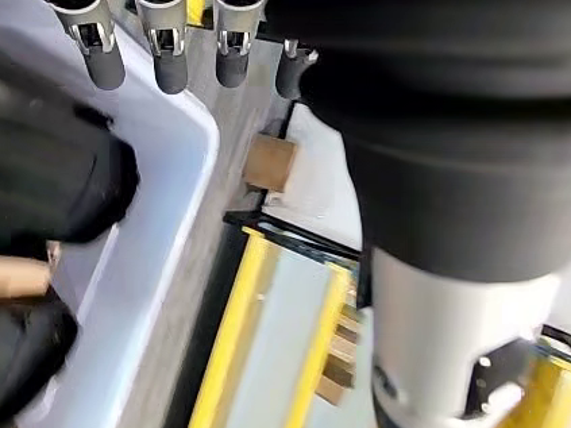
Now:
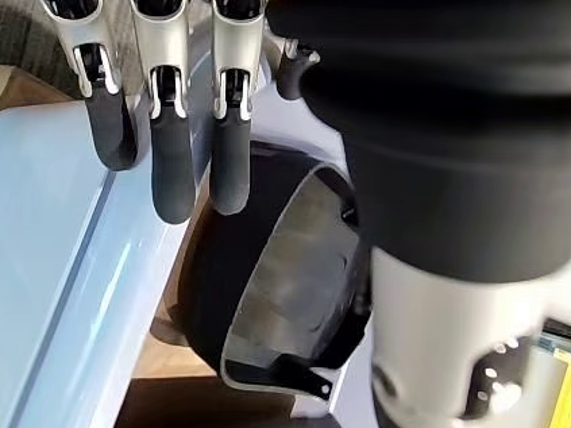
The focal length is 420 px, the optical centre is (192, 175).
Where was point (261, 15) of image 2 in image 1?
on the gripper
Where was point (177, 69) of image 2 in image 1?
moved
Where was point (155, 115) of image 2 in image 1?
moved
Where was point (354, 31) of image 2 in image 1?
on the gripper
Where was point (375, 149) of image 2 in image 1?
on the gripper
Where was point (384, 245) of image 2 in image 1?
on the gripper
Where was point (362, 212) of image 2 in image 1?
on the gripper
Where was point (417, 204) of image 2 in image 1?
on the gripper
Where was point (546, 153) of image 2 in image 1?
on the gripper
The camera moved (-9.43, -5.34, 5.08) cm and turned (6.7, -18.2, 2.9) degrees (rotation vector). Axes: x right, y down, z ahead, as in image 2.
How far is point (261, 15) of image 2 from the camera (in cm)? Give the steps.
Match in image 1: it moves with the camera, so can't triangulate
Depth ≈ 11.6 cm
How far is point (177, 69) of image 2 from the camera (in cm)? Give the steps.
Match in image 1: it moved, so can't triangulate
Depth ≈ 11.8 cm
